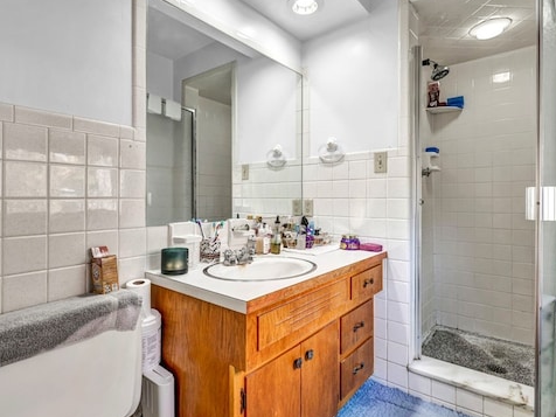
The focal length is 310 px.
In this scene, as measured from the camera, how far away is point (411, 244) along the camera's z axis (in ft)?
5.56

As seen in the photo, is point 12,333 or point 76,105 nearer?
point 12,333

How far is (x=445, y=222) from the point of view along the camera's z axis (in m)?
2.54

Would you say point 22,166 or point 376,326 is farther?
point 376,326

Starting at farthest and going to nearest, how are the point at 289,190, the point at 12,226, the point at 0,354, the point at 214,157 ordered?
the point at 289,190, the point at 214,157, the point at 12,226, the point at 0,354

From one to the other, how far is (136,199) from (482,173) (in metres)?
2.43

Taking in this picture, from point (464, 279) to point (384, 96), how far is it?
161cm

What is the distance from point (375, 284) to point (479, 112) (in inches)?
65.9

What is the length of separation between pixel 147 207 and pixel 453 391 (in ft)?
5.57

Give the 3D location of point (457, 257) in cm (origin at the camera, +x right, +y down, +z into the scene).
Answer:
(141, 39, 249)

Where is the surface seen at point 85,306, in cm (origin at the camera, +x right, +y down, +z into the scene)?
(-57, 29, 90)

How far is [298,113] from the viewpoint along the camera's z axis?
2076 millimetres

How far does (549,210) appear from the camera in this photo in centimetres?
112

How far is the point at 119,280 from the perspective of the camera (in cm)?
114

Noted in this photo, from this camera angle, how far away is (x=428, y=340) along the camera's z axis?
7.35ft

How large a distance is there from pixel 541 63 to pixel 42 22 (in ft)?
5.21

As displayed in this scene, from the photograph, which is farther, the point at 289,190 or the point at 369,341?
the point at 289,190

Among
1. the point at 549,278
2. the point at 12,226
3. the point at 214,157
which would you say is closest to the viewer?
the point at 12,226

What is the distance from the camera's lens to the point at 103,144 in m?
1.11

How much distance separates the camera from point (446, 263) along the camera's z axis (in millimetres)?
2524

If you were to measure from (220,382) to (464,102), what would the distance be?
8.38ft

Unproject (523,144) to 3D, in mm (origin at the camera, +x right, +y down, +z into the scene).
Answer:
(1728, -450, 2246)

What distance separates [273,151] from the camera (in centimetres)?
194
